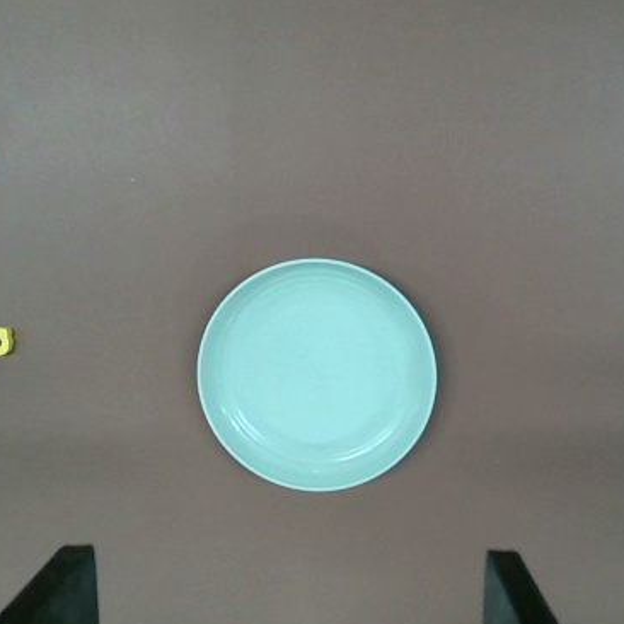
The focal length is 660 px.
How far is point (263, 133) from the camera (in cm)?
53.6
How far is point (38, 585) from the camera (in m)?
0.13
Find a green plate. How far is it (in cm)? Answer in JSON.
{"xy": [317, 375], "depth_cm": 56.6}
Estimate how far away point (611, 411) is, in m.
0.56
